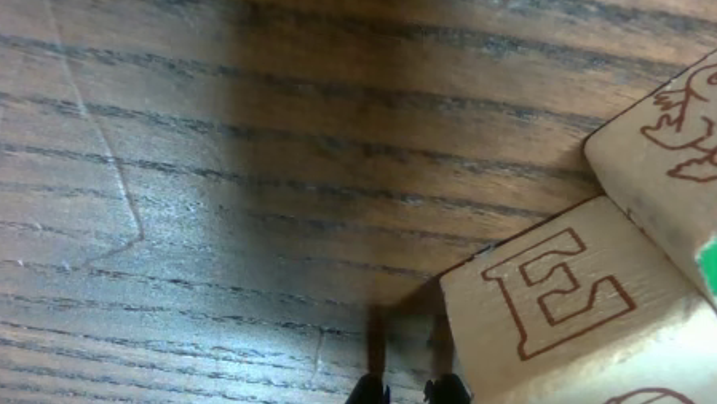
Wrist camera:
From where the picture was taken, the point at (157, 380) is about 9.7cm away.
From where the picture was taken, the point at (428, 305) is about 9.1cm away.
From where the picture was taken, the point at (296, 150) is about 7.7cm away.
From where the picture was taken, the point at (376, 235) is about 8.4cm away.
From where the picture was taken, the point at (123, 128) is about 7.6cm away.
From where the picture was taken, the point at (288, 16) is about 6.9cm away.
